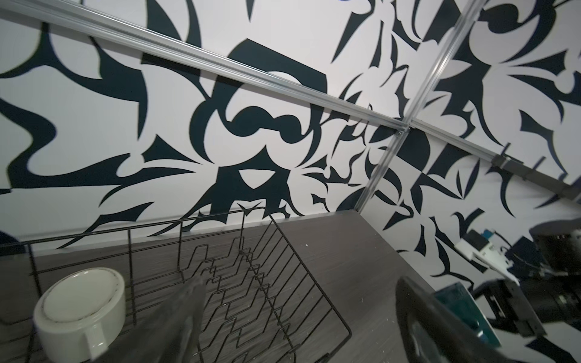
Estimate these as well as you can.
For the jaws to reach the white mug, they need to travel 27.0cm to the left, 16.8cm down and 9.1cm forward.
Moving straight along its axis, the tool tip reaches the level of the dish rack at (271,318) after 19.7cm.
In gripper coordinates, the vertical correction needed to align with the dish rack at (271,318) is 37.0cm down.
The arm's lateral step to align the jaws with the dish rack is 5.4cm to the left.
